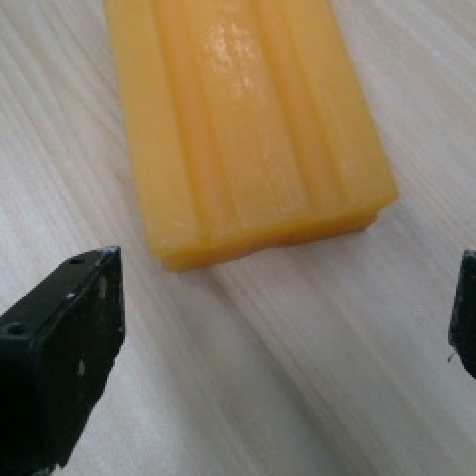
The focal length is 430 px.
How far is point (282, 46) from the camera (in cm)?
13.7
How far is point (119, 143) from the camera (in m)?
0.16
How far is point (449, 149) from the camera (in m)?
0.16
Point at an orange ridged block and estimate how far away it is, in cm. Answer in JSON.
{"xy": [262, 173], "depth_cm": 12.7}
